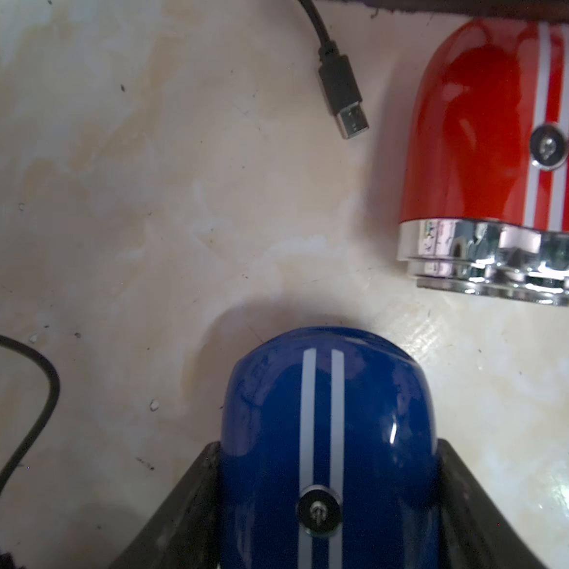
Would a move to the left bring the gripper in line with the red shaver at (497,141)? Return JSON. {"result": false}
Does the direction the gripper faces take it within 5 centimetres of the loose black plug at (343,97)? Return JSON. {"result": false}
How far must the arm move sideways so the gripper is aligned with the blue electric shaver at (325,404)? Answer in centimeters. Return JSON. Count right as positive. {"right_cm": 0.1}
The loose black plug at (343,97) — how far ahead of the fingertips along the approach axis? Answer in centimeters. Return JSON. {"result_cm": 5.4}
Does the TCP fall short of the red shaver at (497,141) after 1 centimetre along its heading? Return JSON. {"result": true}
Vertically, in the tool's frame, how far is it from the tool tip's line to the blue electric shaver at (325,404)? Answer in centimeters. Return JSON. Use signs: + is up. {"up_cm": 3.6}
